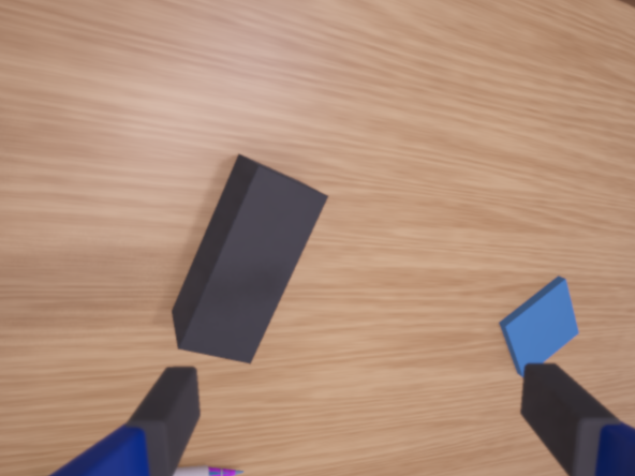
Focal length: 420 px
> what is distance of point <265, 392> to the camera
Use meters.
Estimated at 0.304 m.
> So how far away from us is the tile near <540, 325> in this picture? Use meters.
Looks like 0.389 m.
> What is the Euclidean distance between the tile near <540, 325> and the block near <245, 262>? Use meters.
Approximately 0.303 m.
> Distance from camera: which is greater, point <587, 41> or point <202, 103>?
Point <587, 41> is further.
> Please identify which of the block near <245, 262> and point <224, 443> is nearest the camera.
It's the block near <245, 262>.
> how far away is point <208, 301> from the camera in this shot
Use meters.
Close to 0.217 m.
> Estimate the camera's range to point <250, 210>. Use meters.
Its depth is about 0.211 m.
